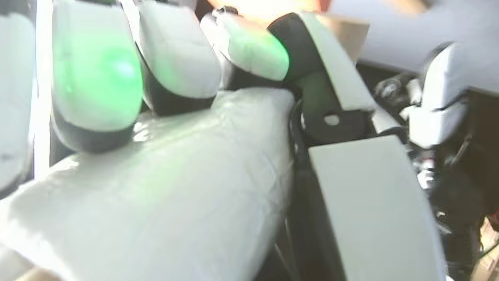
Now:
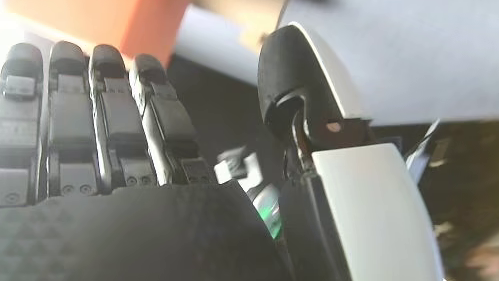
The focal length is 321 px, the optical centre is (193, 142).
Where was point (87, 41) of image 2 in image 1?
out of view
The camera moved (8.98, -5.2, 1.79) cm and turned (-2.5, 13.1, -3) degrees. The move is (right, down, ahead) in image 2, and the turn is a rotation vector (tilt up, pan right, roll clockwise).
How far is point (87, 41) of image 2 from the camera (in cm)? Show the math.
Same point in image 1: out of view, so can't triangulate
Depth by eye ≈ 21.2 cm
